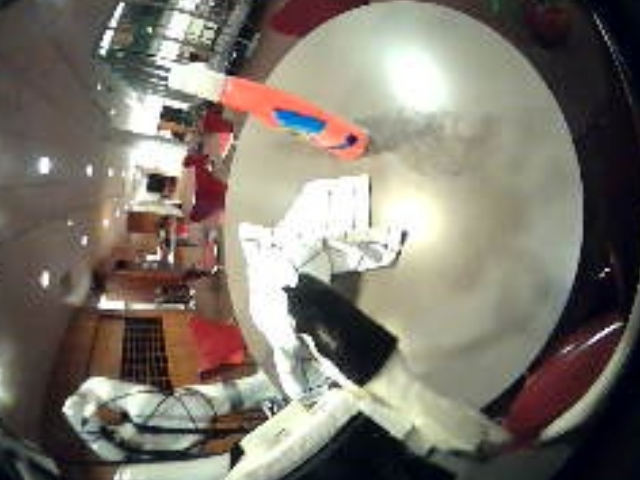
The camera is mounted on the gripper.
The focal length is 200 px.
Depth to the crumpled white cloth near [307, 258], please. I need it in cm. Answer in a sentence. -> The crumpled white cloth near [307, 258] is at a depth of 27.7 centimetres.
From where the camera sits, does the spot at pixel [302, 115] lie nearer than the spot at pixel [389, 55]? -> yes
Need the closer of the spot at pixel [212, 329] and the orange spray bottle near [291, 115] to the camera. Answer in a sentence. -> Measured from the camera, the closer of the spot at pixel [212, 329] and the orange spray bottle near [291, 115] is the orange spray bottle near [291, 115].
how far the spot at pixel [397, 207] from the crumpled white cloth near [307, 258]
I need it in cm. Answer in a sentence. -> A string stretched from the spot at pixel [397, 207] to the crumpled white cloth near [307, 258] would measure 13.9 centimetres.
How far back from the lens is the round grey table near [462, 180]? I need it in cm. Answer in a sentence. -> The camera sees the round grey table near [462, 180] at a depth of 20.9 centimetres.
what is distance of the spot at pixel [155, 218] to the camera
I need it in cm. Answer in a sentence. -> In this image, the depth of the spot at pixel [155, 218] is roughly 486.9 centimetres.
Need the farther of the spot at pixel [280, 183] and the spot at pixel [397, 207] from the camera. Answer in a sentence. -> Comparing how far the spot at pixel [280, 183] and the spot at pixel [397, 207] are from the camera, the farther is the spot at pixel [280, 183].
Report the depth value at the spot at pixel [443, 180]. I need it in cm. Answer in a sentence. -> The spot at pixel [443, 180] lies at roughly 22.6 centimetres from the camera.
